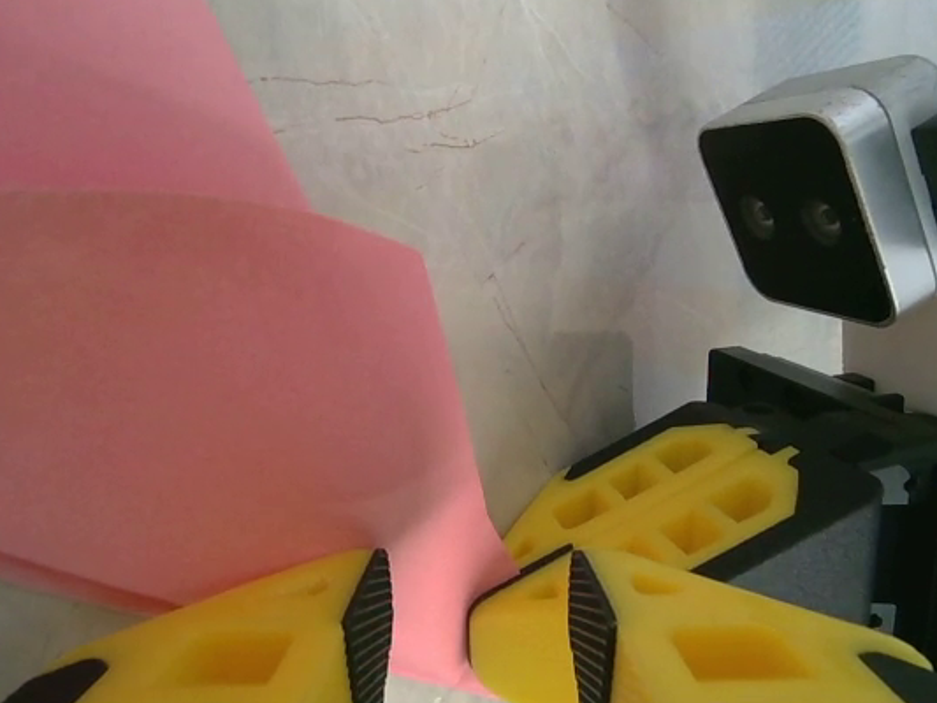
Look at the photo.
To reach the paper @ (148, 340), the hand has to go left.
In image space, the end effector points at the paper @ (148, 340) after moving up.
The paper @ (148, 340) appears at a camera distance of 7.7 centimetres.
